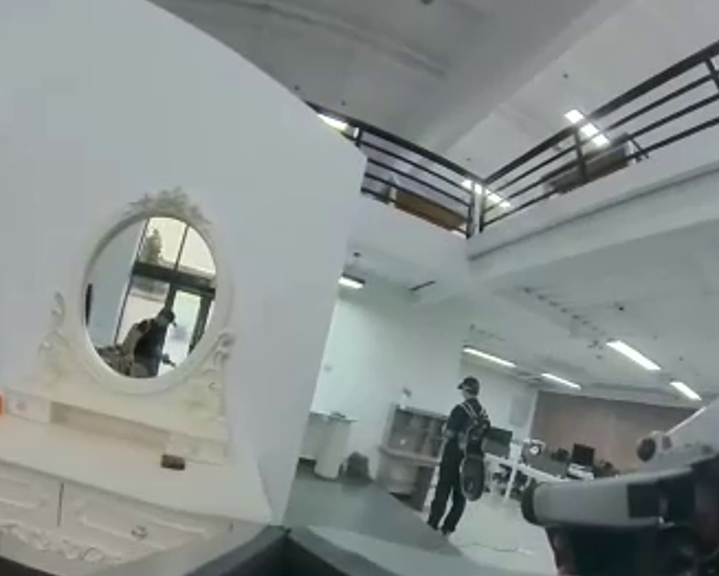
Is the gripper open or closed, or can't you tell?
Can't tell from this view

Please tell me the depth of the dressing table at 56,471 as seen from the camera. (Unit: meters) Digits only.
0.45

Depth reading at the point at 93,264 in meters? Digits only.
0.92

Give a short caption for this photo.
Bright open workspace with a mezzanine

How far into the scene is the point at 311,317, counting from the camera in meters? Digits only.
1.21

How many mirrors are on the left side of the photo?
One

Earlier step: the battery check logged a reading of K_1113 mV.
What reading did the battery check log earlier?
The battery check logged K_1113 mV.

